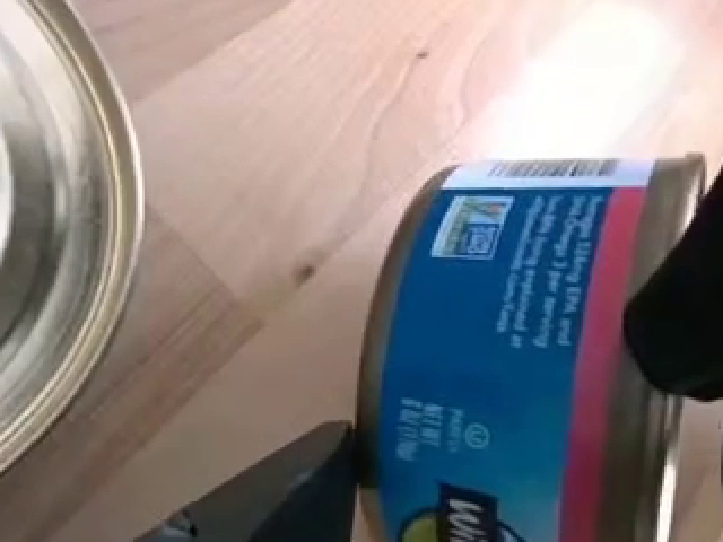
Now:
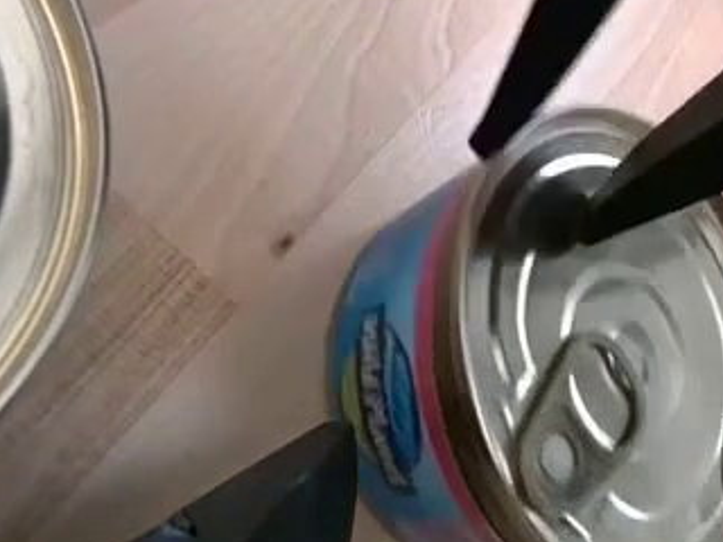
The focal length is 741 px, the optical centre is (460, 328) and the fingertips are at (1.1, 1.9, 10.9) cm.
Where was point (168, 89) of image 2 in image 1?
[203, 150]
